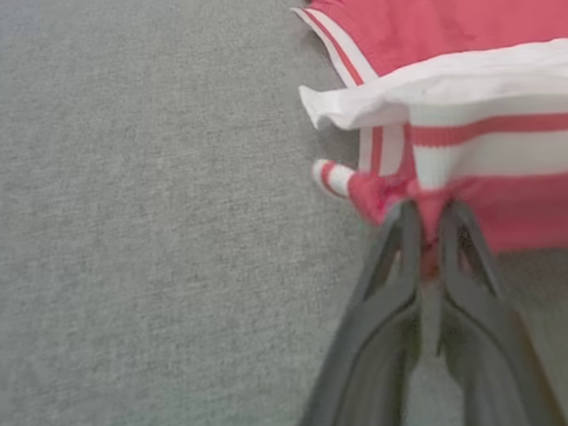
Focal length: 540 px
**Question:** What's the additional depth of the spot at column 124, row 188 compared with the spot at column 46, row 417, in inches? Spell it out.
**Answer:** two inches

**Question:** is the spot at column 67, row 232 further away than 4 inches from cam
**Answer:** yes

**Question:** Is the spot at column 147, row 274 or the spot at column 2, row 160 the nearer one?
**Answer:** the spot at column 147, row 274

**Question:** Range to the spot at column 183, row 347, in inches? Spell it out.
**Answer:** six inches

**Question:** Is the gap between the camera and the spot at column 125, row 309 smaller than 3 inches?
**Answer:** no

